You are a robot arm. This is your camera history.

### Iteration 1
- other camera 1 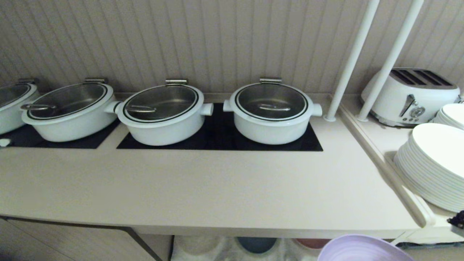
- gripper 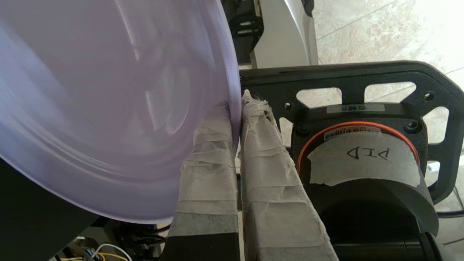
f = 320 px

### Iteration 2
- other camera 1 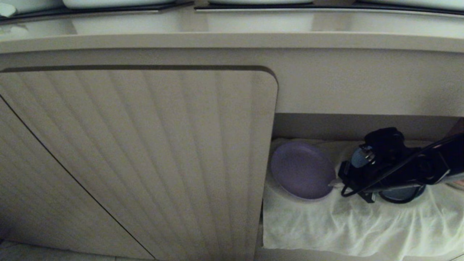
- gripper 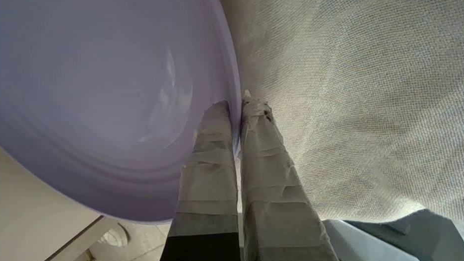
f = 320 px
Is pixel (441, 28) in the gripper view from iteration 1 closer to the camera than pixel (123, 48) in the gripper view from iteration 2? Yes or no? No
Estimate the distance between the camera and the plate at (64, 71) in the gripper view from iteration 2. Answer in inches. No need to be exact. Approx. 8 inches
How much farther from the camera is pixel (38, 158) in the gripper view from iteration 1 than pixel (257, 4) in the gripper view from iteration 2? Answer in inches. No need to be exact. 3 inches
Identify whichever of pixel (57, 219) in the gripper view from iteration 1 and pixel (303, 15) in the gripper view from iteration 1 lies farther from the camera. Pixel (303, 15) in the gripper view from iteration 1
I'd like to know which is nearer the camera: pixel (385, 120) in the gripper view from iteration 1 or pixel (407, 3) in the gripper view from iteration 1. Pixel (385, 120) in the gripper view from iteration 1
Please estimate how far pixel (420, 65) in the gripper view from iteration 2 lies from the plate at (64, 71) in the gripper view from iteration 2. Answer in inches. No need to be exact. Approx. 8 inches
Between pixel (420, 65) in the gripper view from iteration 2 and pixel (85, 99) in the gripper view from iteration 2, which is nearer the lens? Pixel (420, 65) in the gripper view from iteration 2
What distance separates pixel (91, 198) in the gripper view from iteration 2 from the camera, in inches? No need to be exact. Approx. 8 inches
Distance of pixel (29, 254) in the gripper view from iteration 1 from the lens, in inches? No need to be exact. Approx. 10 inches
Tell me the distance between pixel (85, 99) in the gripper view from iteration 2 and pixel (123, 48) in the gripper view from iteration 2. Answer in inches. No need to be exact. Approx. 2 inches
